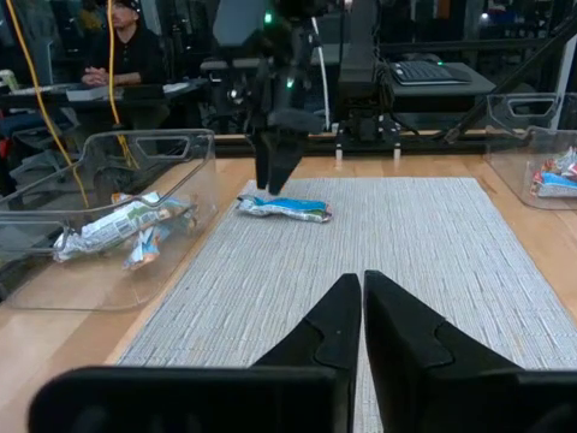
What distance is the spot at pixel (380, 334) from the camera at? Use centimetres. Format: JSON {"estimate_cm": 8.2}
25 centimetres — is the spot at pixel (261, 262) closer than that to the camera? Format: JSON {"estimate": false}
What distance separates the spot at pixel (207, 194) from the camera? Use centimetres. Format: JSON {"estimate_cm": 49.2}
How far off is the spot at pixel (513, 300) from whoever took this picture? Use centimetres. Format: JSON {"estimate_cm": 32.4}
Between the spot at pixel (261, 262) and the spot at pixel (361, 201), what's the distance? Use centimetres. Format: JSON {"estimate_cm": 19.1}
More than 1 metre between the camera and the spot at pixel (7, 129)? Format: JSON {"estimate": true}
